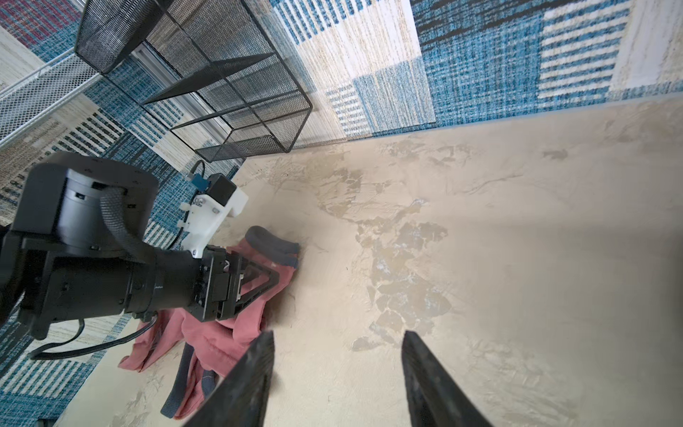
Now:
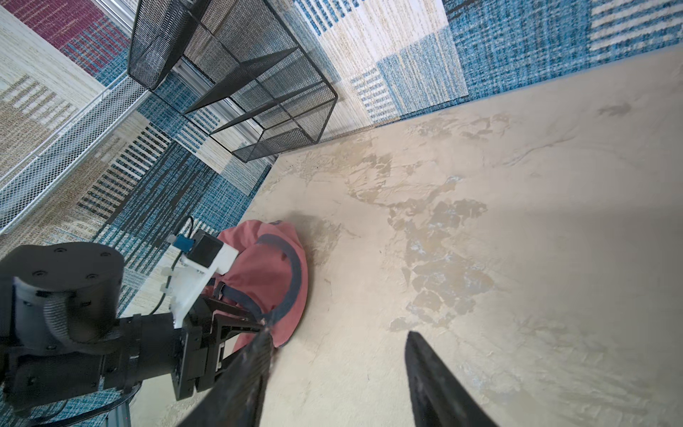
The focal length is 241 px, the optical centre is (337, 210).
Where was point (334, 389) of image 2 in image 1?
[292, 411]
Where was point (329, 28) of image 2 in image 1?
[307, 39]
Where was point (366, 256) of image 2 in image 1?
[332, 272]
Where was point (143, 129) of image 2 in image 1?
[90, 115]
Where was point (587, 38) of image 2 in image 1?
[536, 87]
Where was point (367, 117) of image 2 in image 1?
[340, 130]
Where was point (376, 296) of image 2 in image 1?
[340, 314]
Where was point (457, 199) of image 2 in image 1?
[421, 222]
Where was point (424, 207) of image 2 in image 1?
[391, 226]
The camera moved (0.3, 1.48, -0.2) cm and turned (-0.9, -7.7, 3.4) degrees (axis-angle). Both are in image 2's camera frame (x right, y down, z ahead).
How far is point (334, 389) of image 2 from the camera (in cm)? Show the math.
Match in image 1: (292, 411)
Lens distortion: small, but non-square pixels can throw off triangulation
Estimated depth ≈ 27.5 cm
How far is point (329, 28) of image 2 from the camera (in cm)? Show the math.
Match in image 1: (307, 39)
Lens distortion: small, but non-square pixels can throw off triangulation
Estimated depth ≈ 42.1 cm
